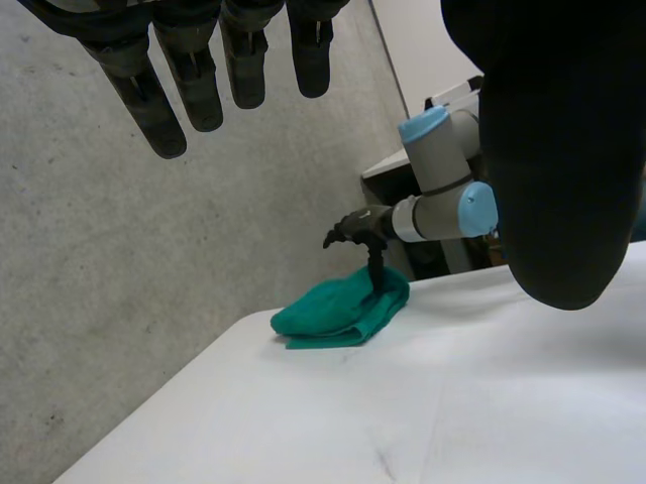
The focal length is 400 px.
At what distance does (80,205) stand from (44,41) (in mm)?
301

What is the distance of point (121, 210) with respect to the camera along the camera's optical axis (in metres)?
0.754

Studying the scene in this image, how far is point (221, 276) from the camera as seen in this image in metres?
0.937

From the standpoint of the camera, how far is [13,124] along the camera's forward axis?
62.7 cm

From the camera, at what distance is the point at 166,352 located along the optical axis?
76.7 cm

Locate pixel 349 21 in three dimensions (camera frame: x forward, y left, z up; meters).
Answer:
(2.077, -0.135, 1.183)

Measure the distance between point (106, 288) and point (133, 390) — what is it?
18.7 centimetres

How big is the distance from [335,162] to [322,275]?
1.668 feet

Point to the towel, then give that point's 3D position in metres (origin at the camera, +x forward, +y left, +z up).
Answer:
(343, 308), at (0.586, -0.029, -0.093)

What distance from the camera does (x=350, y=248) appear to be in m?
1.529

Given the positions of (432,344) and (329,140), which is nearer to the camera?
(432,344)

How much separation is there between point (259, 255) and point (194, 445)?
0.606 metres

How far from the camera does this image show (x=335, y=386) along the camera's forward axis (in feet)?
1.686

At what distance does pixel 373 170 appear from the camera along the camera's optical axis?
5.696 feet

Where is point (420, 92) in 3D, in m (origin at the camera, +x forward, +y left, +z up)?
(2.466, -0.602, 0.959)

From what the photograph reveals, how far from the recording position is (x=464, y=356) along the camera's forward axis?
47.1 cm

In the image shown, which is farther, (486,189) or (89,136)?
(89,136)
